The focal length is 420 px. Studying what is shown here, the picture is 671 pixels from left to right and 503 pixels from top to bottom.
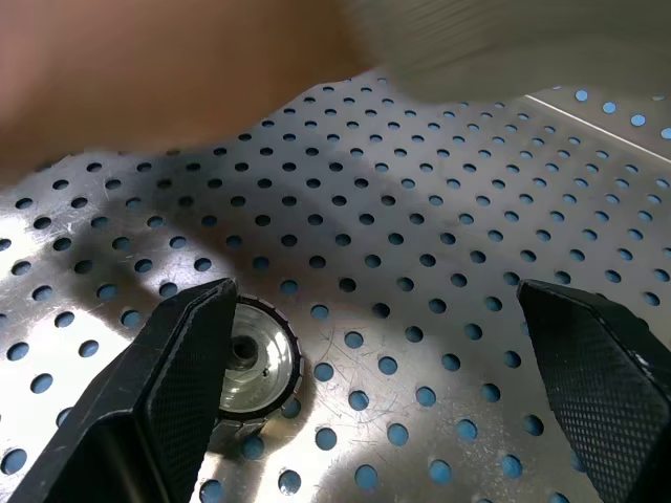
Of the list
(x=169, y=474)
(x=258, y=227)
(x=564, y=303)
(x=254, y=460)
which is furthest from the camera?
(x=258, y=227)

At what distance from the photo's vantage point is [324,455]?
0.116 meters

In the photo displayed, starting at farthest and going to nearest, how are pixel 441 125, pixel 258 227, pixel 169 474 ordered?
pixel 441 125
pixel 258 227
pixel 169 474

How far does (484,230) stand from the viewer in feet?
0.567

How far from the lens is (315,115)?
210mm

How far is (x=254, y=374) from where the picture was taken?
10.4cm

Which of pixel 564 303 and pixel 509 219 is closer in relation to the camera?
pixel 564 303

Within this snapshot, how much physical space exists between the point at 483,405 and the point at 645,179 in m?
0.154

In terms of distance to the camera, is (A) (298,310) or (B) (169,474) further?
(A) (298,310)

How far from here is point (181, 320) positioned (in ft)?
0.237

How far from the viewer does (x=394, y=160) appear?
0.637 feet

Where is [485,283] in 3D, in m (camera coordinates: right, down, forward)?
(0.060, 0.012, 0.156)

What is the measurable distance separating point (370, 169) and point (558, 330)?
12.1 centimetres

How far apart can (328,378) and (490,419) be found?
0.051 metres

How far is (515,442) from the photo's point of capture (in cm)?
12.3

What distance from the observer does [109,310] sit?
13.6 cm

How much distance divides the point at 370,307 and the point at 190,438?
0.086 m

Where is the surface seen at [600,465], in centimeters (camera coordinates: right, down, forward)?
(4.7, 3.7, 7.0)

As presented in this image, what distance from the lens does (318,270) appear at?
0.154 meters

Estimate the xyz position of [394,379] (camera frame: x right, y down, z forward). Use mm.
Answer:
(22, 40, 131)

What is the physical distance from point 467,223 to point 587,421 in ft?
0.367

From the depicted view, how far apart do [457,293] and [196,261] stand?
0.097 m

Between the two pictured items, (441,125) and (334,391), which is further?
(441,125)
